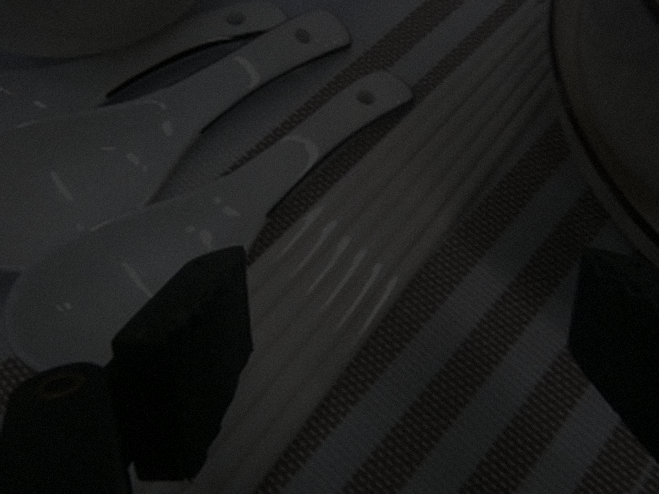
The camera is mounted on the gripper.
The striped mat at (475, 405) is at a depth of thirteen centimetres.
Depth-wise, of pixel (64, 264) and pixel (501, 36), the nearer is pixel (64, 264).
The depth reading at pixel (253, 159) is sixteen centimetres.
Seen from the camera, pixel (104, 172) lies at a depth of fifteen centimetres.
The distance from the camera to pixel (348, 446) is twelve centimetres.
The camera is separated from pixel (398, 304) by fourteen centimetres.
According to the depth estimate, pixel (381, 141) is fifteen centimetres from the camera.
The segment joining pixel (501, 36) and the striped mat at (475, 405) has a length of thirteen centimetres.
